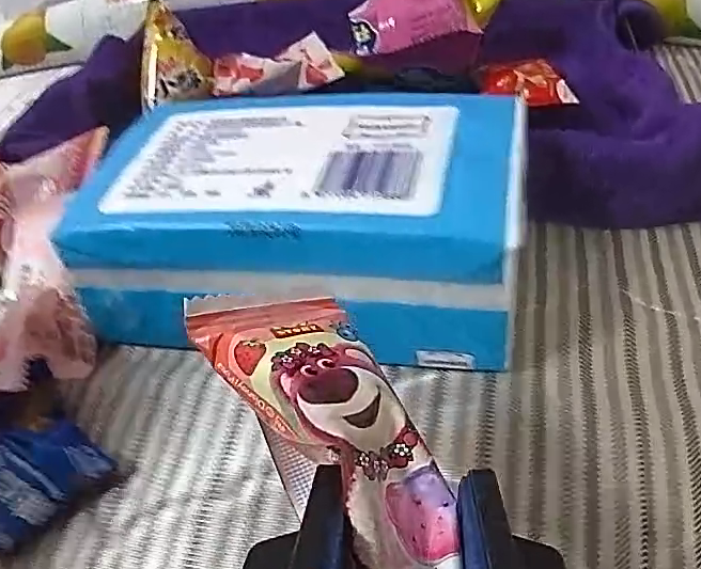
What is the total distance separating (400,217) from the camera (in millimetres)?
183

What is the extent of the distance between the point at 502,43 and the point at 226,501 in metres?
0.328

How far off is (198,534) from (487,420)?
0.094 metres

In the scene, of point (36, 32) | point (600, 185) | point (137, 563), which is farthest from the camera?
point (36, 32)

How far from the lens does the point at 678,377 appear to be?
19.6cm

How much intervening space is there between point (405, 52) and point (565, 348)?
183mm

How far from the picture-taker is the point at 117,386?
226 mm

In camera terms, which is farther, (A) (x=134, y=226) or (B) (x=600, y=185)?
(B) (x=600, y=185)

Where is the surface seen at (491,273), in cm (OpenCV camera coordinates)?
(3.9, -0.3, 17.9)

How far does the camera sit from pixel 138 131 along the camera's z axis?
248 millimetres

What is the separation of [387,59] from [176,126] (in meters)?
0.137

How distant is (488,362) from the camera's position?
0.204m

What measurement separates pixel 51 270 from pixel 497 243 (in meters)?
0.173

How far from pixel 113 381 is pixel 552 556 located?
0.181 m

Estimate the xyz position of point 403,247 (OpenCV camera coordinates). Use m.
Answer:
(0.015, -0.010, 0.181)

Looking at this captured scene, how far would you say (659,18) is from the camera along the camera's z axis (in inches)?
14.59

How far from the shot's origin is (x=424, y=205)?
18.5 centimetres

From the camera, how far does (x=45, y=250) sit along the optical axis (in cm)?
24.8

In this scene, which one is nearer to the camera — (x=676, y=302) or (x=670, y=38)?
(x=676, y=302)

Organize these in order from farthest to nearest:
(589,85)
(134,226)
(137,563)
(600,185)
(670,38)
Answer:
1. (670,38)
2. (589,85)
3. (600,185)
4. (134,226)
5. (137,563)

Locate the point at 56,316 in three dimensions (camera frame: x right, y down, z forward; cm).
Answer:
(-11.2, 1.1, 23.2)

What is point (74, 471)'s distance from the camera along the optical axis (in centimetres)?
18.9

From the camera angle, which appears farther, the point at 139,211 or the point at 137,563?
the point at 139,211
